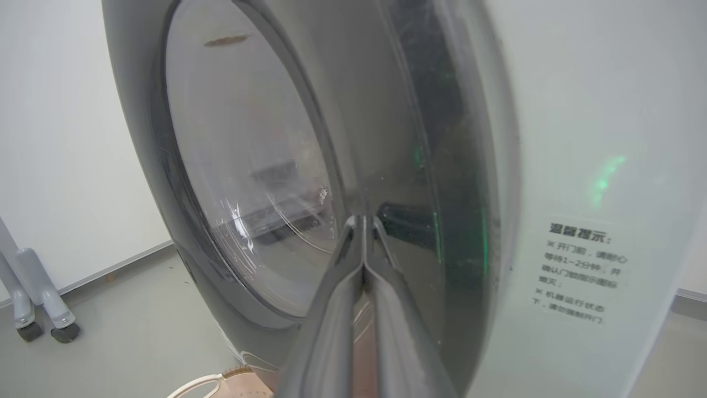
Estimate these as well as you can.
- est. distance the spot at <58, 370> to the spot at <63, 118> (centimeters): 64
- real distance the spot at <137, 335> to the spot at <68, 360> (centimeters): 15
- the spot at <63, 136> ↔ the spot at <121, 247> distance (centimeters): 36
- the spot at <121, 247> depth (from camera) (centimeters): 86
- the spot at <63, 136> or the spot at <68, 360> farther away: spot at <63, 136>
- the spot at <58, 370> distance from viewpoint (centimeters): 57
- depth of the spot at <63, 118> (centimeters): 72
